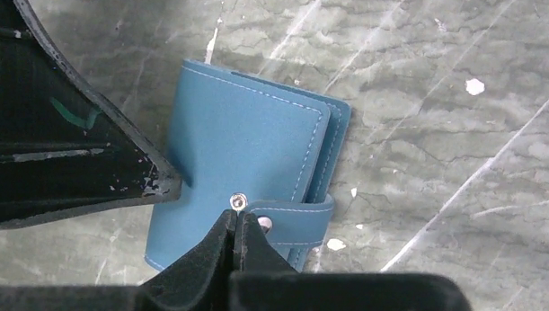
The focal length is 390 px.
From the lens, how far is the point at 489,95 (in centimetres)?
17.1

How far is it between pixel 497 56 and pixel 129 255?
206 millimetres

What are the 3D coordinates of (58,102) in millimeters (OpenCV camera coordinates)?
(-75, -18, 133)

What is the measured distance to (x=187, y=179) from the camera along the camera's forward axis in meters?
0.181

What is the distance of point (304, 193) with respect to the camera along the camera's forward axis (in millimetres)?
171

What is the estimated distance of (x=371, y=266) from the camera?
0.195 metres

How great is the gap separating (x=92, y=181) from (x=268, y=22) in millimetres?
102

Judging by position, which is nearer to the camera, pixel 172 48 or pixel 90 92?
pixel 90 92

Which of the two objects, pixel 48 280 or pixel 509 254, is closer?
pixel 509 254

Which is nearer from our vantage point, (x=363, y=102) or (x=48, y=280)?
(x=363, y=102)

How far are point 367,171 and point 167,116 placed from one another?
102 mm

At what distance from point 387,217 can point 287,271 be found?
115 millimetres

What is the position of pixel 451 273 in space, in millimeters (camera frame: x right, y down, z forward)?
(85, 57, 189)

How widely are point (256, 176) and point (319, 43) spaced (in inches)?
2.58

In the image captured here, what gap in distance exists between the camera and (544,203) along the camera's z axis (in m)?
0.176

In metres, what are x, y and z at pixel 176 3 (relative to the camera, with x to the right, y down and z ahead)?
(-0.046, -0.071, 0.183)

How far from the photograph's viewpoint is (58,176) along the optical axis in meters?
0.139

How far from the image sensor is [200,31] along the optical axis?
0.184m

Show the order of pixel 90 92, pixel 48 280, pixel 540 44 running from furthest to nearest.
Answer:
pixel 48 280
pixel 540 44
pixel 90 92

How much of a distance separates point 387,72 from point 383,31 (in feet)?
0.056

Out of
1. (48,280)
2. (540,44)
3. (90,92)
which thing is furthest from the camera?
(48,280)

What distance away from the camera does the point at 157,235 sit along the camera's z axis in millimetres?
191

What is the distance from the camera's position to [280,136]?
0.167 meters
